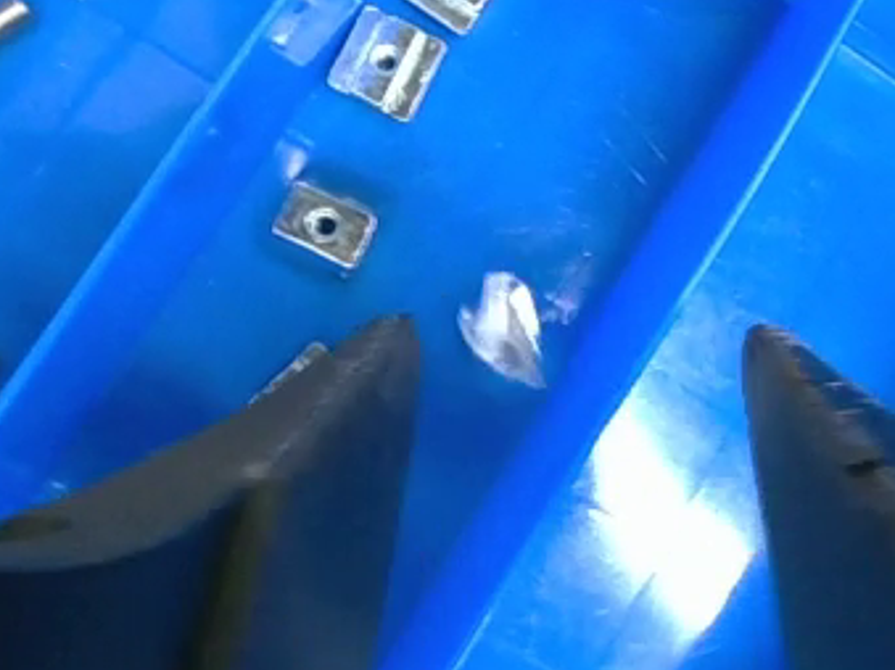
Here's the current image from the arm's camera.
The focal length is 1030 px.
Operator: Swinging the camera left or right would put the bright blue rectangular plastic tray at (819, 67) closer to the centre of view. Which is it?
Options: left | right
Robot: right
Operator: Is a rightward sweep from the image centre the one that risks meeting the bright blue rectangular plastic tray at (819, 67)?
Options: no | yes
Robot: yes
